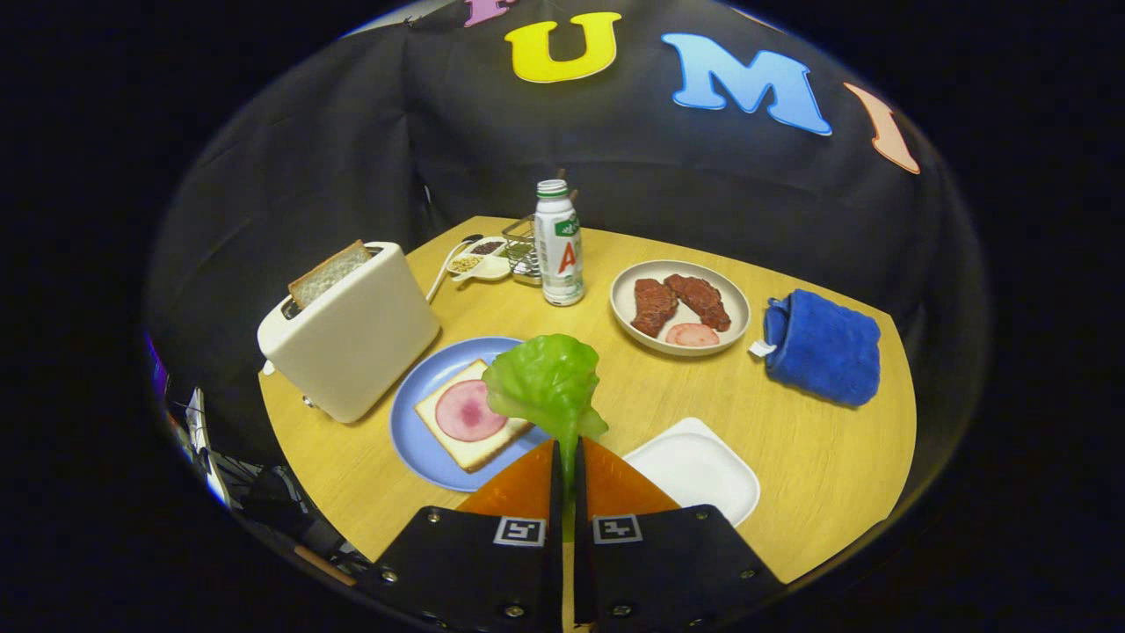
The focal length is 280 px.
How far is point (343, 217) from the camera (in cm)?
59.1
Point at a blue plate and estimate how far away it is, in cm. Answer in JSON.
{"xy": [417, 396], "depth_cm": 28.4}
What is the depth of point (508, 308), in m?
0.44
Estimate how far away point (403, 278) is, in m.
0.28
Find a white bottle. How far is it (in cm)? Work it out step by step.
Pixel: (559, 244)
Edge pixels: (535, 244), (581, 240)
Size in pixels = sqrt((581 - 535)^2 + (244 - 240)^2) = 46 px
Actual size ≈ 5.9 cm
Depth = focal length * actual size / size in pixels = 280 * 5.9 / 46 = 35.9 cm
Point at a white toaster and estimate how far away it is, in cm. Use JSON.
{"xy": [352, 338], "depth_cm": 23.5}
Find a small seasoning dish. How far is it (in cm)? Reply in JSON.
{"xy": [479, 261], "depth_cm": 52.4}
